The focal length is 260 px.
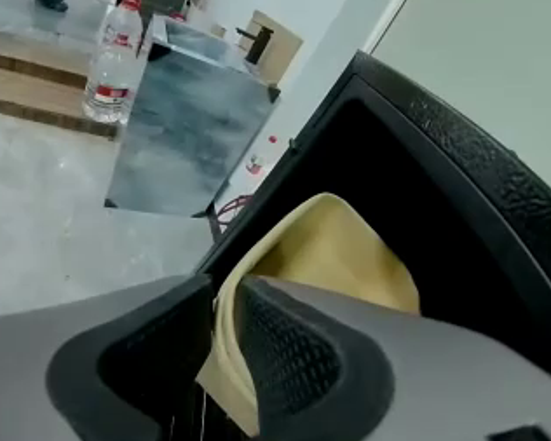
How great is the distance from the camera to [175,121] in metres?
0.906

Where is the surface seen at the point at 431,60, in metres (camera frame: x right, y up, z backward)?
(0.579, 0.523, -0.776)

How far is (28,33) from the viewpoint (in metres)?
1.037

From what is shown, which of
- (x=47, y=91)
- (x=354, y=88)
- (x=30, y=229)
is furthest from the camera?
(x=47, y=91)

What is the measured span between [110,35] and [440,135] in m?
1.585

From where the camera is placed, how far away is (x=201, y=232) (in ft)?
4.621

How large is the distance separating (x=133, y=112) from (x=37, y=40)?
1430 millimetres

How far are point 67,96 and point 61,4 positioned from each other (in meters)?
1.204

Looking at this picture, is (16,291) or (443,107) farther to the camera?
(16,291)

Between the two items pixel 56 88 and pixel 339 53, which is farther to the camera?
pixel 56 88

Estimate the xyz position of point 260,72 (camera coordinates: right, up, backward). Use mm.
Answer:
(-49, 653, -1051)

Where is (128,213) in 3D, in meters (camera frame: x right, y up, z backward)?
(-0.729, 0.008, -1.203)

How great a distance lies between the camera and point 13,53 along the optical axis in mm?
939

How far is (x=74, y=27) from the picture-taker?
1329 mm

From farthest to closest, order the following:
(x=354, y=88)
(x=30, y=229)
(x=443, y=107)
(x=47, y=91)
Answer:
(x=47, y=91), (x=30, y=229), (x=354, y=88), (x=443, y=107)

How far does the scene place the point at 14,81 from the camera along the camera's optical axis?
97.8 centimetres

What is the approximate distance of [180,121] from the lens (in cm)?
91.5

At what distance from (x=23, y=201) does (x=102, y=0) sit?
8.354ft

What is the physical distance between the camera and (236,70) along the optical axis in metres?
0.846

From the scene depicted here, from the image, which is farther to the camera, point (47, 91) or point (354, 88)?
point (47, 91)

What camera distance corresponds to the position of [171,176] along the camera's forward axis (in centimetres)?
113.8

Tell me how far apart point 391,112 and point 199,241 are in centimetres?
130.8

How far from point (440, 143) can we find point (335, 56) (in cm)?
100.9
